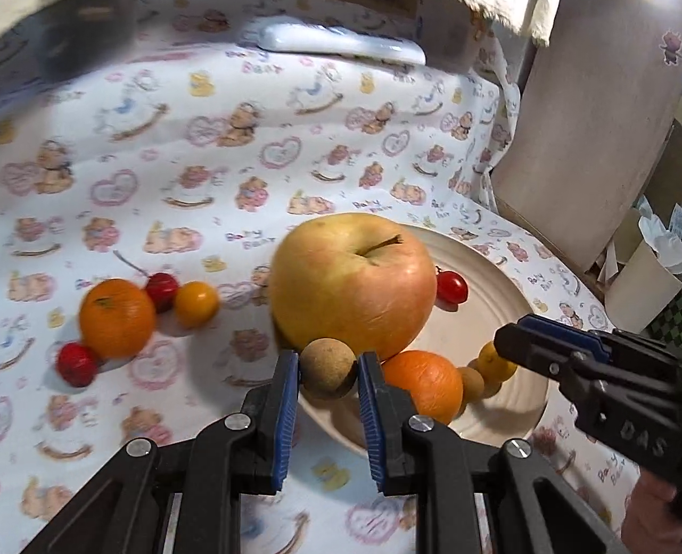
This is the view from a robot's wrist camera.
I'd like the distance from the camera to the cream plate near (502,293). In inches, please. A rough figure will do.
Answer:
Around 10 in.
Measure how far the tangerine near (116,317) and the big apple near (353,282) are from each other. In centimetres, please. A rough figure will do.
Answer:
Around 13 cm.
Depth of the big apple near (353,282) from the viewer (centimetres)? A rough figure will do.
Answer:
Around 14 cm.
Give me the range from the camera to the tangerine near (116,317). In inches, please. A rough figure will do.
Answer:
Around 6 in.
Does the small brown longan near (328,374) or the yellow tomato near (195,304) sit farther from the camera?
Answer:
The yellow tomato.
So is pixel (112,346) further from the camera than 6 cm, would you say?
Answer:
Yes.
